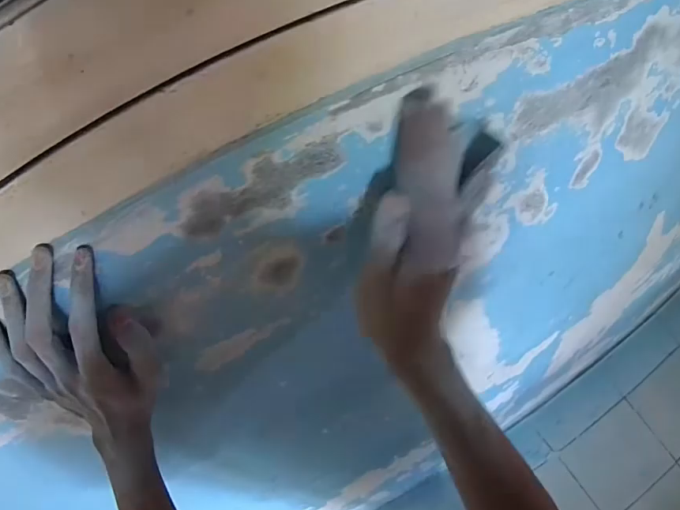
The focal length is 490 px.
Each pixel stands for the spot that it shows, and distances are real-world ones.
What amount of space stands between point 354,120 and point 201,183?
9.1cm

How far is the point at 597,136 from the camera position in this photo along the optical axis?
40.8 centimetres

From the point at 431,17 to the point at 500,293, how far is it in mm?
385

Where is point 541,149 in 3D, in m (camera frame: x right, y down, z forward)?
(0.168, -0.088, 0.376)

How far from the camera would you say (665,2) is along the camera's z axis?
310mm

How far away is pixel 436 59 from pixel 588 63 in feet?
0.512

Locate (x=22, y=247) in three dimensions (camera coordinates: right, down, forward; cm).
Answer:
(-16.9, 0.0, 21.7)

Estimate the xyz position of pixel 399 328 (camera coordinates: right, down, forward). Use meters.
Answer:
(0.039, 0.049, 0.318)

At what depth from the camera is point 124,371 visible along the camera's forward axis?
0.928 feet

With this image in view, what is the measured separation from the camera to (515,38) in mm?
273

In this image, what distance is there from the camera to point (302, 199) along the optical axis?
0.290 m

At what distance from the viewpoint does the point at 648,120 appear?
440mm

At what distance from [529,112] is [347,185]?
153 millimetres

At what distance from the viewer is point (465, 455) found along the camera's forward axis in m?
0.348

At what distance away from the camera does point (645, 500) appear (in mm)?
1135

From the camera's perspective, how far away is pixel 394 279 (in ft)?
0.995
